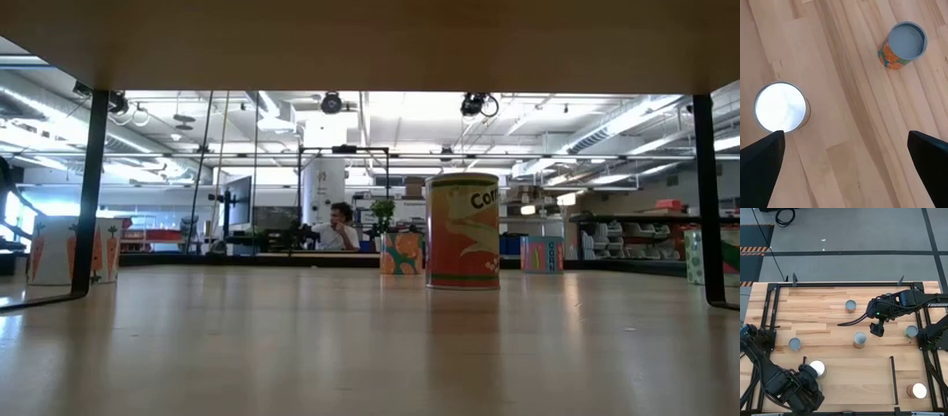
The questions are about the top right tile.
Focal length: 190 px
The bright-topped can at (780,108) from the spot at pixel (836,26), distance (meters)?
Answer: 0.207 m
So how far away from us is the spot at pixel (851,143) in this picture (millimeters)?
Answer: 340 mm
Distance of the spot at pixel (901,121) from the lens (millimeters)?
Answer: 357 mm
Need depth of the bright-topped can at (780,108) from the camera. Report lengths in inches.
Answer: 9.2 in
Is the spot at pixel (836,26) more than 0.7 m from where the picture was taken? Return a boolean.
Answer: False
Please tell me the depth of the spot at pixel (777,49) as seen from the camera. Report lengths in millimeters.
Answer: 338 mm
